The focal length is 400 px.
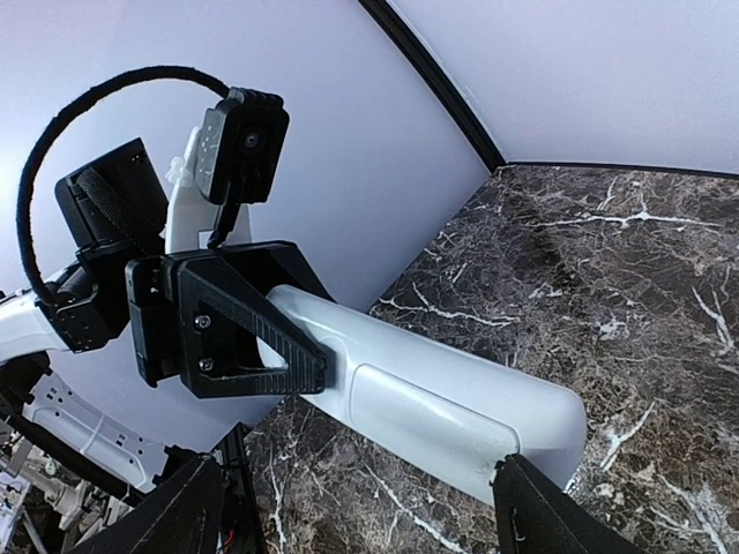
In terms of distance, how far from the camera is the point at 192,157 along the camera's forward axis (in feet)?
0.57

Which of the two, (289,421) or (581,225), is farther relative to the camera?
(289,421)

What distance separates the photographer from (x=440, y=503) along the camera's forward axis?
1.086ft

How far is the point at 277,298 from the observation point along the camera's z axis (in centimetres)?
16.9

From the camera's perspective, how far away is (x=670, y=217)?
13.82 inches

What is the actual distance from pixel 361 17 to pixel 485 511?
75.8 cm

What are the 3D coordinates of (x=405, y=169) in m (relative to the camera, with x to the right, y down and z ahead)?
(0.087, -0.201, 0.706)

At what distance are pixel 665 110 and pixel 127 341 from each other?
2.867 ft

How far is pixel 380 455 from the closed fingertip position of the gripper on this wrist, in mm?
368

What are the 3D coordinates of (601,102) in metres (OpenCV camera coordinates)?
(0.333, -0.242, 0.436)

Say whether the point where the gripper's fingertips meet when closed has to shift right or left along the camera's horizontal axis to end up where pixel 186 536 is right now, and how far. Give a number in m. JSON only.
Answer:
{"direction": "left", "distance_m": 0.040}

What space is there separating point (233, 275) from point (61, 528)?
1.45 meters

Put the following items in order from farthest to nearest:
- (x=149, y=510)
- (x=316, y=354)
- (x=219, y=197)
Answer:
1. (x=219, y=197)
2. (x=316, y=354)
3. (x=149, y=510)

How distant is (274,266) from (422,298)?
0.42 m

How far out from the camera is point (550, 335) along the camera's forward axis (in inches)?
15.05

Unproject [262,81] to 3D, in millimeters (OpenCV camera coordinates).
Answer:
(-157, -323, 583)

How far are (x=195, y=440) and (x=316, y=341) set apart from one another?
677 millimetres

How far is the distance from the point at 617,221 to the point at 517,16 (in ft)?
1.00

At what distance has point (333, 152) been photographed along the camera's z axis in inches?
25.71

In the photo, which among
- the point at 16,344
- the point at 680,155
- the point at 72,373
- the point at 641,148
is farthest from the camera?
the point at 72,373

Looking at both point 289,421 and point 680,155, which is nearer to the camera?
point 680,155

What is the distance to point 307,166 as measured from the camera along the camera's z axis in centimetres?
64.2

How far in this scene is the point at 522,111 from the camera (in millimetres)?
586

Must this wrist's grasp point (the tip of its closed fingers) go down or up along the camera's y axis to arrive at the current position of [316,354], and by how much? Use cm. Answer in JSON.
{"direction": "up", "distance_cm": 2.4}

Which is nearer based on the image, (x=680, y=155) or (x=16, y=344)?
(x=16, y=344)

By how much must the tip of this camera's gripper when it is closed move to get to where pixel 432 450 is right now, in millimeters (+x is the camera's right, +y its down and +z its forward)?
(22, 1, 18)

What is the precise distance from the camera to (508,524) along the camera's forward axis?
82 mm
